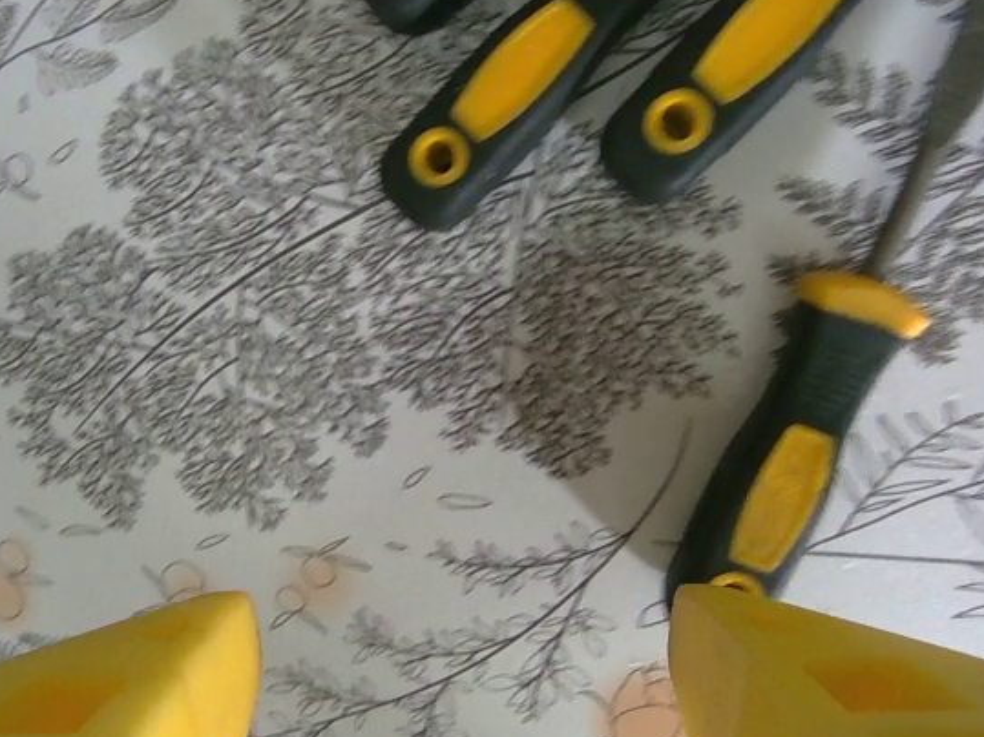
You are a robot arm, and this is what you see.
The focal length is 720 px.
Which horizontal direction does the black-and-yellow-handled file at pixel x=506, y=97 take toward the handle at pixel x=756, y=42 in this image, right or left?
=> right
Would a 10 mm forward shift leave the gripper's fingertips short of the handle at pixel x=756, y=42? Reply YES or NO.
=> YES
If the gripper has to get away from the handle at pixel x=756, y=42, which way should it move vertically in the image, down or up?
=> down
